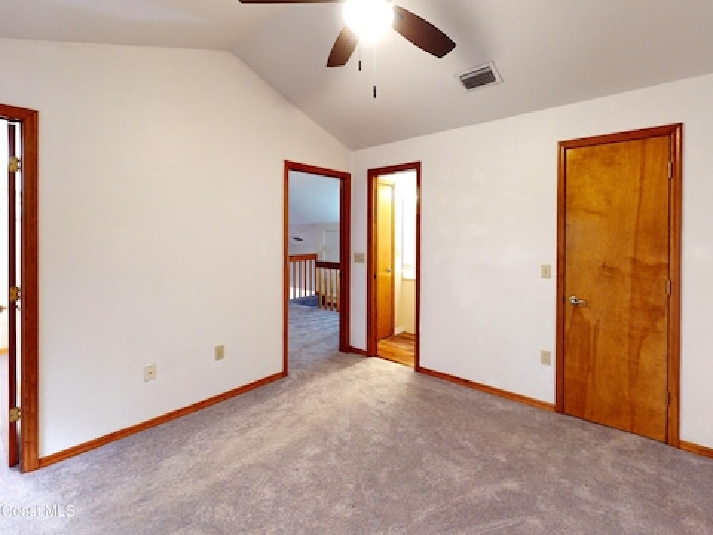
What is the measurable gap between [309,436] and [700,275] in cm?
275

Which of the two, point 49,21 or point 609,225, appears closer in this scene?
point 49,21

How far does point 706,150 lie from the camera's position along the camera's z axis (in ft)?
6.65

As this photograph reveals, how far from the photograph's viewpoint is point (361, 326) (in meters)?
4.18

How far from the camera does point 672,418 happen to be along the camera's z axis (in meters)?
2.17

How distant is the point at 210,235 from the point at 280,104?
4.68 ft

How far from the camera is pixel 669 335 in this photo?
218cm

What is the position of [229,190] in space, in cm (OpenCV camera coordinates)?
(-105, -65, 306)

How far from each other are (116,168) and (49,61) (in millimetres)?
640

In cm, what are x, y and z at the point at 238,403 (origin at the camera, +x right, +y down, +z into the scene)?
(-96, 113, 301)

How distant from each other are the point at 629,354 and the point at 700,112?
1.62m

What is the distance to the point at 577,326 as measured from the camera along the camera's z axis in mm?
2574

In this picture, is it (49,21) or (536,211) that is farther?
(536,211)

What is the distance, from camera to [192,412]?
287 centimetres

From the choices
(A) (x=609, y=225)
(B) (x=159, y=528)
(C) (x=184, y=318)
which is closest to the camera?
(B) (x=159, y=528)

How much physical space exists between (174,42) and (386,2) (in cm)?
178

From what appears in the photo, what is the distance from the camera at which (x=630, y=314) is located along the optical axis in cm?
233

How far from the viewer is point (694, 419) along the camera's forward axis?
2.11m

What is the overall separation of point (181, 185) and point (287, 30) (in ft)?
4.50

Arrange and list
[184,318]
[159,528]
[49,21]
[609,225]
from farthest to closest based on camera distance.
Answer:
[184,318] > [609,225] > [49,21] > [159,528]

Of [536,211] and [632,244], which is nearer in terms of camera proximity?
[632,244]

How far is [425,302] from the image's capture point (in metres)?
3.56

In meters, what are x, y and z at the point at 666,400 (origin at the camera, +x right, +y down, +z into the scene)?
(2.07, 0.88, 2.20)
